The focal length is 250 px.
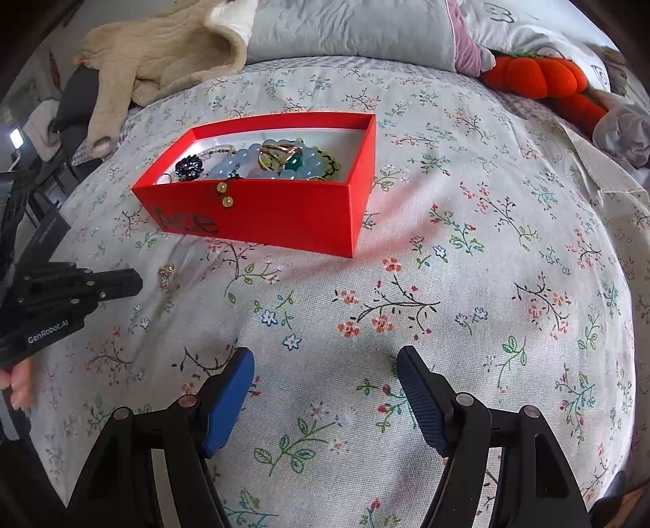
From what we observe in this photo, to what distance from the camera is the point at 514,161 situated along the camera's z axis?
0.747 feet

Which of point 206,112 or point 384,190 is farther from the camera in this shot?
point 206,112

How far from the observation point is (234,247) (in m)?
0.164

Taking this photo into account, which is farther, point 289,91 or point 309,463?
point 289,91

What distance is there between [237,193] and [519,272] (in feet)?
0.624

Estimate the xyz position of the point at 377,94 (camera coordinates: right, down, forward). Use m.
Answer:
(0.077, -0.289, 0.290)

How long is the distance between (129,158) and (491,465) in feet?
1.888

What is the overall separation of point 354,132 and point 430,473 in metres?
0.215

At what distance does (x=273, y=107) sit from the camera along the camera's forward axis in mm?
321

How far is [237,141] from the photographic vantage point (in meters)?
0.181

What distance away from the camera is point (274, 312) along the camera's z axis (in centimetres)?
13.7

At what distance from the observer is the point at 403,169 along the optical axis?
19.7cm

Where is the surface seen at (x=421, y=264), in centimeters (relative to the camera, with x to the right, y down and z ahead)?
(5.7, -1.3, 14.2)

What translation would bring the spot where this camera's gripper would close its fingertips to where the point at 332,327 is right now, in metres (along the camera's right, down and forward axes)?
(0.002, -0.014, 0.004)

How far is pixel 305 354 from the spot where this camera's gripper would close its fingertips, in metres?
0.012

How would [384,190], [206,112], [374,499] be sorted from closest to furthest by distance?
[374,499] < [384,190] < [206,112]

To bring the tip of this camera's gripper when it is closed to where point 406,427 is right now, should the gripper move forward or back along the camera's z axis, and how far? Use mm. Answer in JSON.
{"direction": "back", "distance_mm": 25}

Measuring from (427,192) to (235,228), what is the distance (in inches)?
5.84

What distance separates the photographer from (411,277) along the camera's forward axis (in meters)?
0.140

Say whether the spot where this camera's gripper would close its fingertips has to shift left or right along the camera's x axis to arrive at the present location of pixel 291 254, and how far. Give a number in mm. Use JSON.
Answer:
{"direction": "left", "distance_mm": 23}

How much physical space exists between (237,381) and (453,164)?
242 mm

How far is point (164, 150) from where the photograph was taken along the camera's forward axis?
28.6cm

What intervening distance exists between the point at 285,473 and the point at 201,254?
5.95 inches

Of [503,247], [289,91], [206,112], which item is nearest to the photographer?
[503,247]

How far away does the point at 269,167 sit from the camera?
0.139 meters

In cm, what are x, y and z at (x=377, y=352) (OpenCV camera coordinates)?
(2.7, 3.5, 12.5)

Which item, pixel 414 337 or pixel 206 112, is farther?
pixel 206 112
